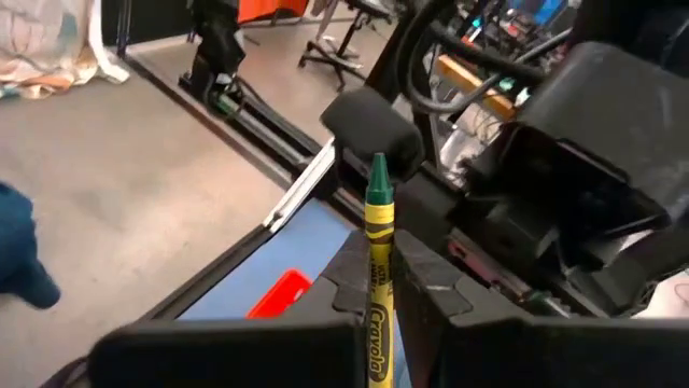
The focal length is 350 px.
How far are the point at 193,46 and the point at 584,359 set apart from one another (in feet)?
8.43

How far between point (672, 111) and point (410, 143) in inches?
3.37

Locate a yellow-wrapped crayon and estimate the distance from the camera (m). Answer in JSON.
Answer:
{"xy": [376, 233], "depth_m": 0.100}

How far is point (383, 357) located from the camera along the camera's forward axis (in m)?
0.11

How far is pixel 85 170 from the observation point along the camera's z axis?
1.27 meters

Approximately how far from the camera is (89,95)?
5.007 feet

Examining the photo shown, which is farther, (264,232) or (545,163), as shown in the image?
(264,232)

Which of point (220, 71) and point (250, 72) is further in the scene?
point (250, 72)

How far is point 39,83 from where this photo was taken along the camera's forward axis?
139.7 cm

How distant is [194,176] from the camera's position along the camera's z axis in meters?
1.49

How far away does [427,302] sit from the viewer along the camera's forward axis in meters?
0.07

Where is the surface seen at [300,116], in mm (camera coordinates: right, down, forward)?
(-262, -480, 2203)

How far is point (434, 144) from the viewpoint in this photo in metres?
0.40

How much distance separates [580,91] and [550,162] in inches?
1.03

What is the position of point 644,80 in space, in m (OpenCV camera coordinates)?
(0.088, -0.033, 0.101)

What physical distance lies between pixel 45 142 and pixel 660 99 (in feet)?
5.48

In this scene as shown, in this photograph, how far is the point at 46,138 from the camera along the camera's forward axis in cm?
128.3

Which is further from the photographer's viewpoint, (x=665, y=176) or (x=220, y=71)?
(x=220, y=71)
